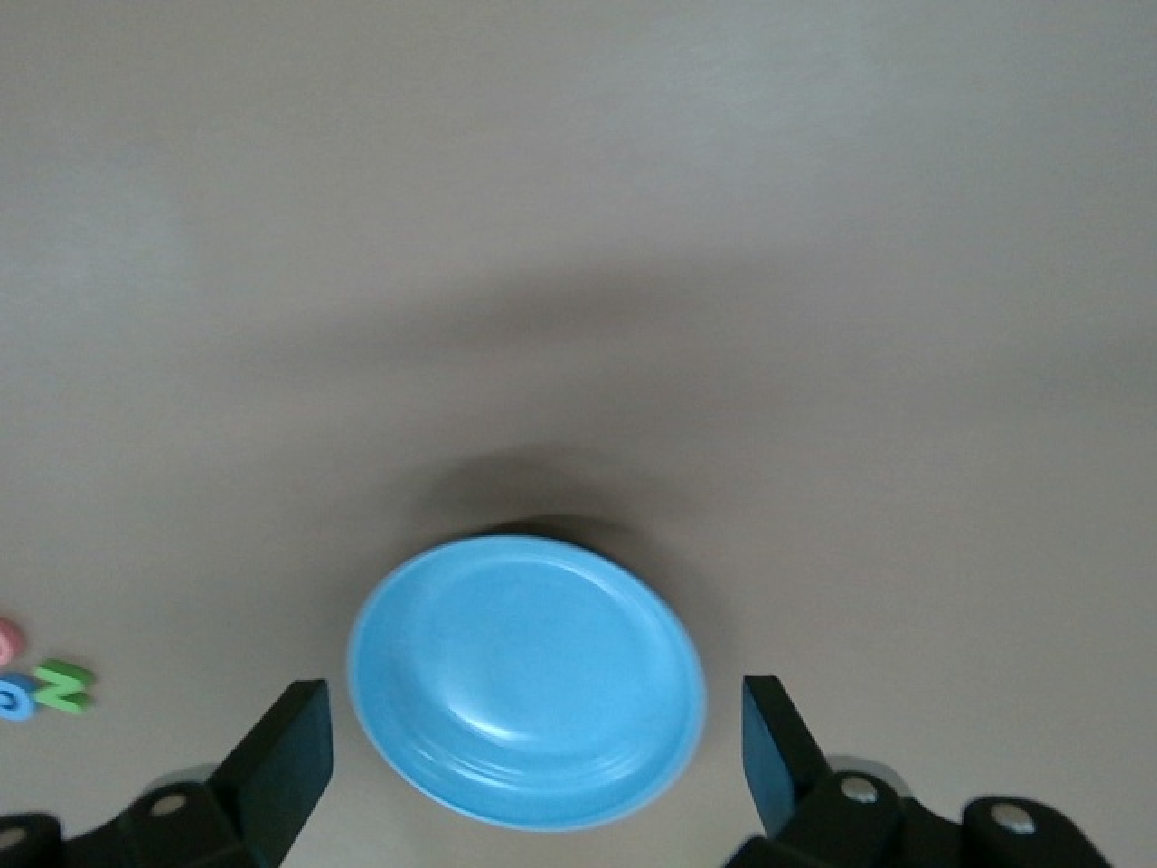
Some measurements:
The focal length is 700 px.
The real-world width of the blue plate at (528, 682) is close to 0.195 meters.
